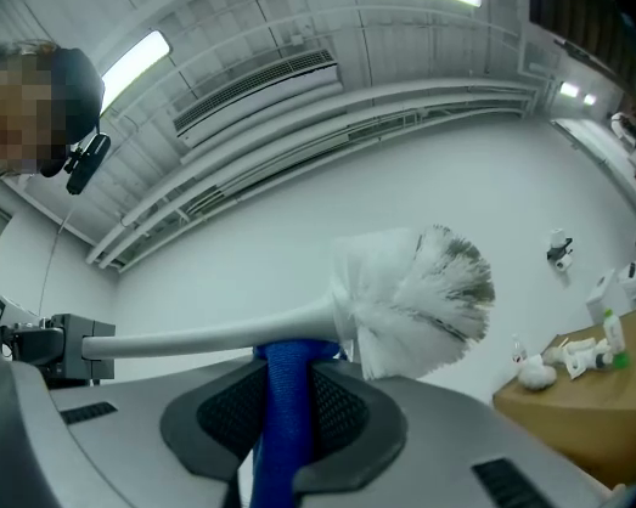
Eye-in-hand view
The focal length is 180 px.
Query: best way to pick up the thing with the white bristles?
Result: By the handle, away from the bristles
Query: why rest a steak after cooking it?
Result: So the juices redistribute
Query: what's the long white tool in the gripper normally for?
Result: It's normally used for scrubbing the inside of a toilet bowl.
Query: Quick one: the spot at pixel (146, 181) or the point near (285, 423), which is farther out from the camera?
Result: The spot at pixel (146, 181).
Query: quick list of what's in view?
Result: Toilet brush, gripper, person, table with bottles, ceiling pipes, lights
